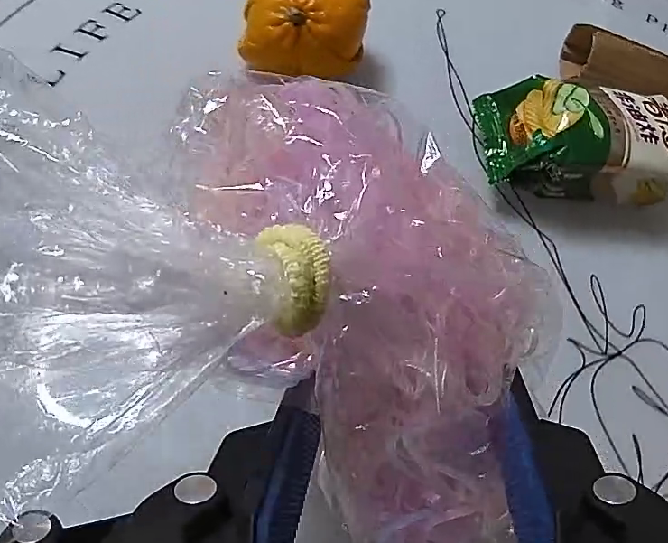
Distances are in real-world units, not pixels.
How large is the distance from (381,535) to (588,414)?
0.12 metres

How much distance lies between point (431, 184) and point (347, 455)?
62mm

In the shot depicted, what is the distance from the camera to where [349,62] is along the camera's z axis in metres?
0.26

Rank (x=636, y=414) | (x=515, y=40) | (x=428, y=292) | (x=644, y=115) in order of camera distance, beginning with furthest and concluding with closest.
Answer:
(x=515, y=40) → (x=644, y=115) → (x=636, y=414) → (x=428, y=292)

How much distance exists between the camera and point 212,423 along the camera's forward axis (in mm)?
182

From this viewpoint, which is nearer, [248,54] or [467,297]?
[467,297]

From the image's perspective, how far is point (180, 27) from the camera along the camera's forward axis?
290mm

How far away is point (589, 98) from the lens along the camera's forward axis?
0.22m

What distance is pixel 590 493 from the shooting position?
0.07 m

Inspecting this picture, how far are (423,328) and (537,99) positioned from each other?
165mm

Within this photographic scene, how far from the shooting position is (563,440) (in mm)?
87

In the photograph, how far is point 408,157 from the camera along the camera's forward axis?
4.79 inches

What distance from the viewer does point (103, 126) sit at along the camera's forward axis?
246 mm

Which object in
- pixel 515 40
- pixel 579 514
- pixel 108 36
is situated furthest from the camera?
pixel 515 40

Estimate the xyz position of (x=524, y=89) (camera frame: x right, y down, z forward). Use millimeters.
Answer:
(86, -84, 237)

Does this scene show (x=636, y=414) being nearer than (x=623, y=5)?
Yes

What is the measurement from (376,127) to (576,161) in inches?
5.21

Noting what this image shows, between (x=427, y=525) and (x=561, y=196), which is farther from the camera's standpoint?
(x=561, y=196)

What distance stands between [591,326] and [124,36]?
11.22 inches

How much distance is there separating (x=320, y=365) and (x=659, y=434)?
164mm

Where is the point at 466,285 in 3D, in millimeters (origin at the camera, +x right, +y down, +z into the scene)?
(28, 3, 115)

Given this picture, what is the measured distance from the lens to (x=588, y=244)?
23.8 centimetres

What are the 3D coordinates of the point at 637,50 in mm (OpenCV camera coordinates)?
(157, -118, 246)
